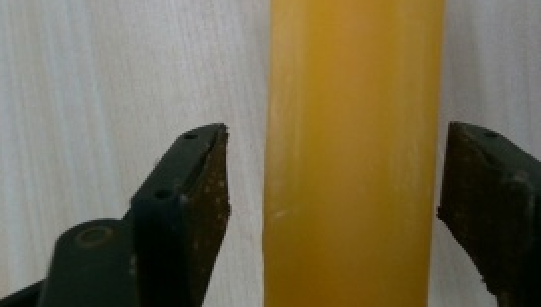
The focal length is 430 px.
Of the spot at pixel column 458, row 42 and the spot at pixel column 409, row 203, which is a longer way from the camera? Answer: The spot at pixel column 458, row 42
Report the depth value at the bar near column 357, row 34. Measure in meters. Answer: 0.062m
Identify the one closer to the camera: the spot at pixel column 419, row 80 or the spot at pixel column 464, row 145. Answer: The spot at pixel column 419, row 80
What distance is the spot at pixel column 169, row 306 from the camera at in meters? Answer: 0.076m
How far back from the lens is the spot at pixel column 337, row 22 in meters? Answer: 0.062m
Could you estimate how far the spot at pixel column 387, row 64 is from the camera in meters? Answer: 0.062m
